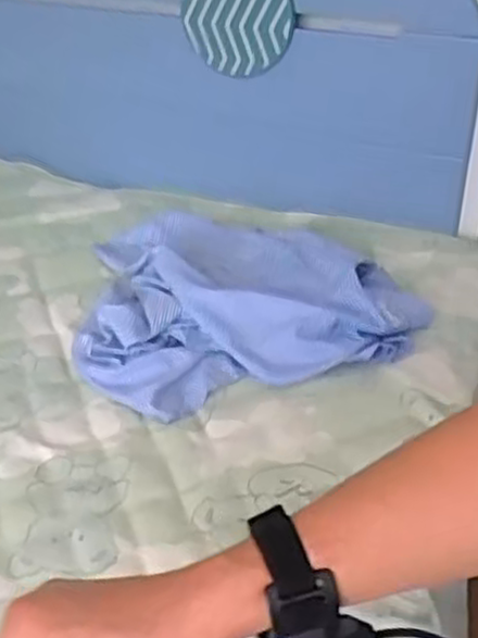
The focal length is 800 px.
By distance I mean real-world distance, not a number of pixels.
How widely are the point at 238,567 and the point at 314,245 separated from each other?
708 mm

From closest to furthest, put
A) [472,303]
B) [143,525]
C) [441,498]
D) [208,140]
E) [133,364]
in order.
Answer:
[441,498]
[143,525]
[133,364]
[472,303]
[208,140]

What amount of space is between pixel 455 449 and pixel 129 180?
127.6cm

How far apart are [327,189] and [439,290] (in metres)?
0.43

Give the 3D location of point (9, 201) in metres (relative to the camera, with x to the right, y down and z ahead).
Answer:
(-0.384, -0.196, 1.326)

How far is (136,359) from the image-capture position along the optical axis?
0.92 metres

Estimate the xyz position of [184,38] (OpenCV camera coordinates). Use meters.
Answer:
(-0.085, -0.433, 1.213)

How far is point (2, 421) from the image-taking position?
0.86 meters

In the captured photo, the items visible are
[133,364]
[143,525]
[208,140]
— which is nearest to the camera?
[143,525]

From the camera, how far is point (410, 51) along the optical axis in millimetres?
1154

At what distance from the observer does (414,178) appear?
140.9 centimetres

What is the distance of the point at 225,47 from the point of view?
3.964 feet

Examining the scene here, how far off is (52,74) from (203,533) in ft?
3.33

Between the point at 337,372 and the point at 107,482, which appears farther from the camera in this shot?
the point at 337,372

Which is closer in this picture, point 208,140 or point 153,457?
point 153,457

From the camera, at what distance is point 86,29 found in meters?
1.32

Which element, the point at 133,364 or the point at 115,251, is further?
the point at 115,251

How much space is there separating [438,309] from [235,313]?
0.27 metres

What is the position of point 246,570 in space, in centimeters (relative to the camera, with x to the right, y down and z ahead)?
(0.3, 12.4, 40.6)

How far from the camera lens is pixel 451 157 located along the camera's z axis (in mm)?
1333

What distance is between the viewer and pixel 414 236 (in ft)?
4.06

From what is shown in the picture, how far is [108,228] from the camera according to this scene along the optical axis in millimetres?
1230

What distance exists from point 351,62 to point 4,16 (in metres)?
0.62
